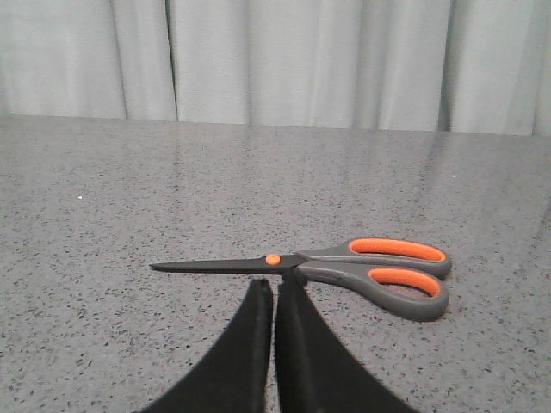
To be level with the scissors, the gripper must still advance 0.15 meters.
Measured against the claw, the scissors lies right.
